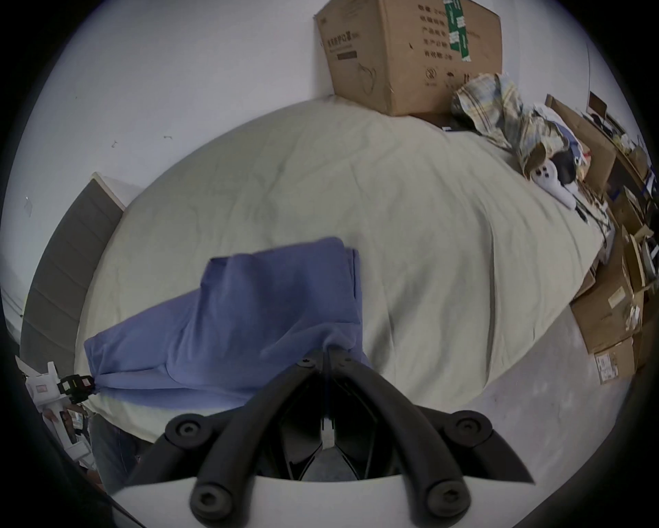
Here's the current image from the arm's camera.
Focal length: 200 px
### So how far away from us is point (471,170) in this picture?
Close to 0.265 m.

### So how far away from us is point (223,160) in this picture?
Close to 0.488 m.

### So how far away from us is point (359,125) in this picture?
Close to 0.424 m.

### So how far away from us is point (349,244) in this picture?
Close to 0.228 m.

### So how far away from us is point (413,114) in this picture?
Close to 0.447 m.

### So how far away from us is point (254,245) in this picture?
Close to 0.253 m.

